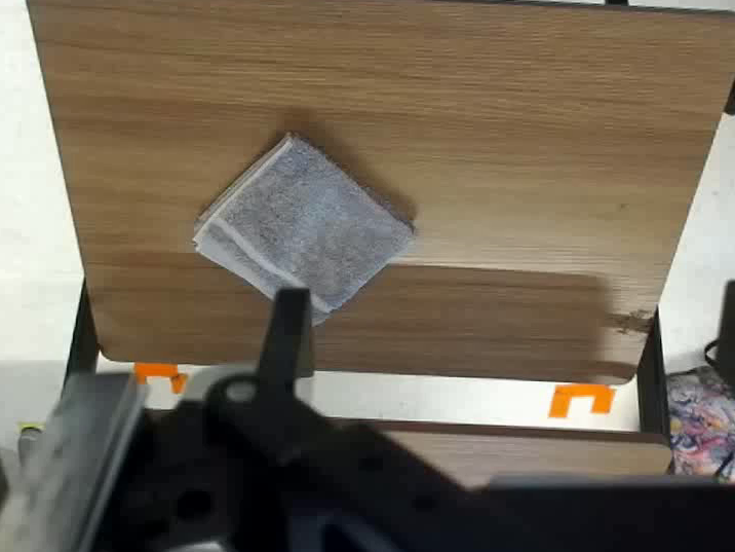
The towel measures 6.5 in across.
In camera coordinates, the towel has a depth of 28.6 in.
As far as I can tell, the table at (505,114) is 27.3 in from the camera.
